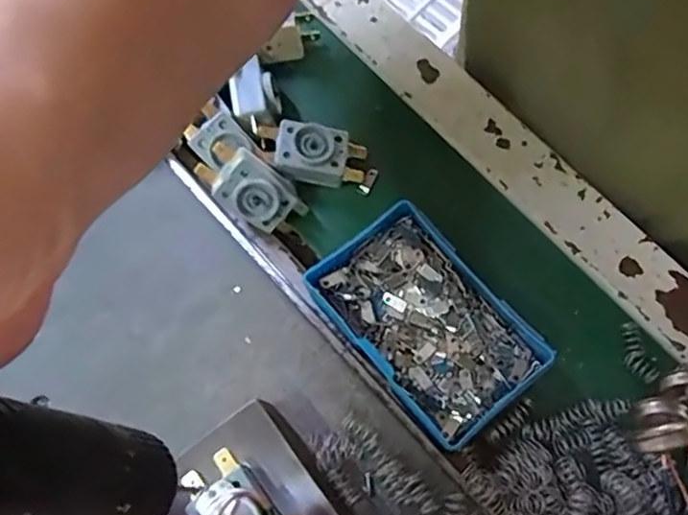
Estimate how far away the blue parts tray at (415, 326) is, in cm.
30.5
